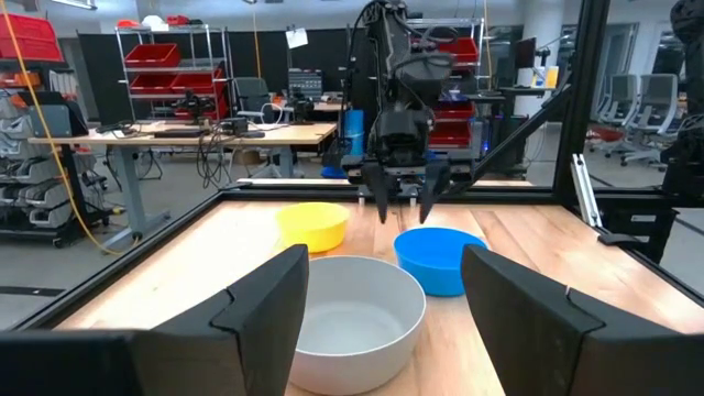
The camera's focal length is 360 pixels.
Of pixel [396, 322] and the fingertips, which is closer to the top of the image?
the fingertips
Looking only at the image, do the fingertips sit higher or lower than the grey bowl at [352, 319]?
higher
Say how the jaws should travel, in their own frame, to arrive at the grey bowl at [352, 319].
left 0.014 m / down 0.198 m / forward 0.223 m
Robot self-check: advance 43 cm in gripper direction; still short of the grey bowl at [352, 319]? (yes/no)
no
